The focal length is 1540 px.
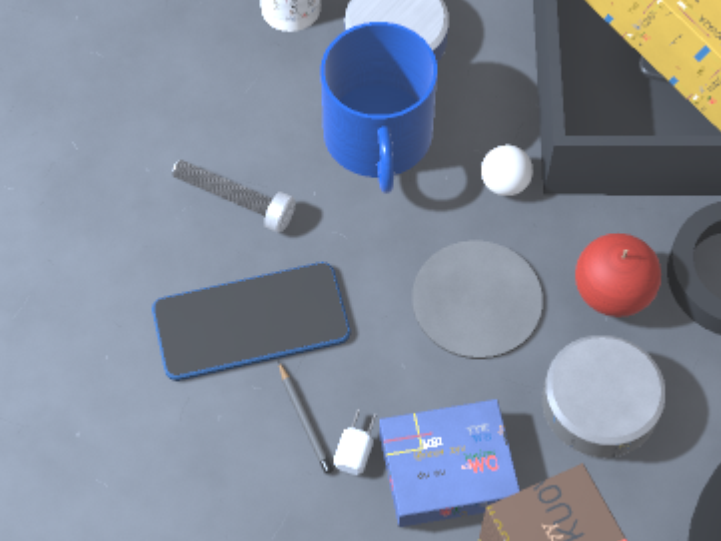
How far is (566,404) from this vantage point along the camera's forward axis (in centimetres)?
111.2

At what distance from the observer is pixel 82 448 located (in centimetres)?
113.3

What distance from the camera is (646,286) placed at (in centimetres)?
113.9

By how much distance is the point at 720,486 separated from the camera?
43.44 inches

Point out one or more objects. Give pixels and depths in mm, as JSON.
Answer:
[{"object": "pen", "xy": [306, 422], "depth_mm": 1135}, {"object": "mug", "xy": [378, 86], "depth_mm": 1271}, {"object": "box", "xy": [698, 12], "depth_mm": 1170}, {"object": "coaster", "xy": [476, 300], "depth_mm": 1183}]

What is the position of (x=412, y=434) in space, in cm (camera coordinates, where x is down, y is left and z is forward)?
(11.7, -3.7, 111.0)

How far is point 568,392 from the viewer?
3.660 ft

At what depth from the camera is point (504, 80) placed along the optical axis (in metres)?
1.278

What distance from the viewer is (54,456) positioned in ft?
3.709

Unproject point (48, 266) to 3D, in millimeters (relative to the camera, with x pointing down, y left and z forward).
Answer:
(-3, 244, 1201)

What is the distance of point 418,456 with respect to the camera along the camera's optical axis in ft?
3.616
